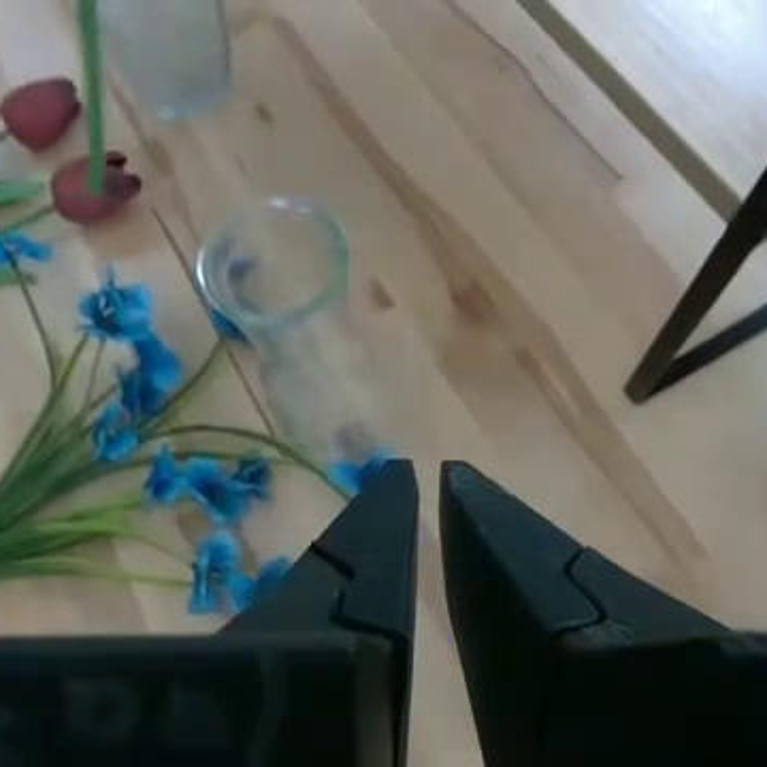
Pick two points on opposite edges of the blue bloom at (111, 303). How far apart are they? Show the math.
Actual size ≈ 2.9 cm
Endpoints: (82, 303), (150, 303)
Size in pixels = 150 - 82 = 68 px
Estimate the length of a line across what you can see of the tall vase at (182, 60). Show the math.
Actual size ≈ 6.1 cm
Endpoints: (113, 60), (231, 60)
Size in pixels = 231 - 113 = 118 px
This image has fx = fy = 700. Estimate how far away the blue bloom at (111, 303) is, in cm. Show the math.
Depth = focal length · actual size / size in pixels = 700 · 2.9 / 68 = 29.9 cm
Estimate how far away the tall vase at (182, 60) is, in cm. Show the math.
Depth = focal length · actual size / size in pixels = 700 · 6.1 / 118 = 36.2 cm
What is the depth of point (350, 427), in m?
0.334
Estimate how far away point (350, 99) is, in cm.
41.2
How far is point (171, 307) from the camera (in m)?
0.366
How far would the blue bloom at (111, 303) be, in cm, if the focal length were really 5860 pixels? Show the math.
Depth = focal length · actual size / size in pixels = 5860 · 2.9 / 68 = 249.9 cm
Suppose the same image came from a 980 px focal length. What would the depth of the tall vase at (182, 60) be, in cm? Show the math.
Depth = focal length · actual size / size in pixels = 980 · 6.1 / 118 = 50.7 cm
